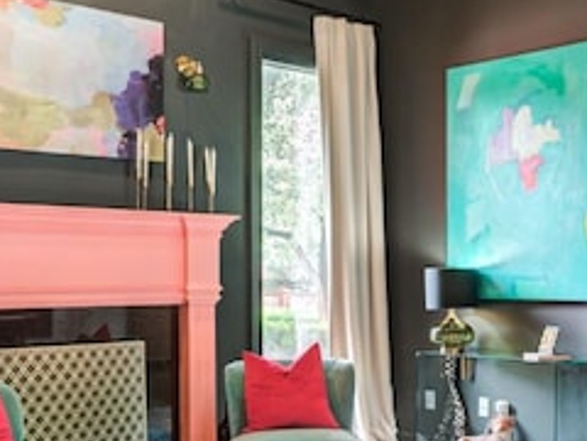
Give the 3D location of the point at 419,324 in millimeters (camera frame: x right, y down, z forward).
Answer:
(877, 721, 6203)

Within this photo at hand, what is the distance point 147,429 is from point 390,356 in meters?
1.84

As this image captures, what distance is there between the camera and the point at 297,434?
4429mm

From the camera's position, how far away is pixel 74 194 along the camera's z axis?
5.27 m

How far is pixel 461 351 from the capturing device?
564cm

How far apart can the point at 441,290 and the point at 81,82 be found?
2.36m

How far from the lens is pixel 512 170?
553cm

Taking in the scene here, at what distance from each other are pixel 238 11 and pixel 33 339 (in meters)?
2.38

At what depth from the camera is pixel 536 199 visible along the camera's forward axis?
539 cm

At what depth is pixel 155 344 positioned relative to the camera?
5.35m

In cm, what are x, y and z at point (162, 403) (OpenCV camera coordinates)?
(-72, 105, 536)

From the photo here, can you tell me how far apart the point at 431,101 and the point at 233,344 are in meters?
2.09

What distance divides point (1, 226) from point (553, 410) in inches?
127

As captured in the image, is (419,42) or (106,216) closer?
(106,216)

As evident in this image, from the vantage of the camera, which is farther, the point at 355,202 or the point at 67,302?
the point at 355,202

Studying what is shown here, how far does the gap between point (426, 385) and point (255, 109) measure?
2148mm

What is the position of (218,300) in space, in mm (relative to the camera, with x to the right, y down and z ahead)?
(-430, 487, 5657)

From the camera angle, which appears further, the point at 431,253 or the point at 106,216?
the point at 431,253

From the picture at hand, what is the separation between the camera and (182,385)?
213 inches

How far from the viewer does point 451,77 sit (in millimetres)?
5975

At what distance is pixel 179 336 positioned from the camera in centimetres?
543
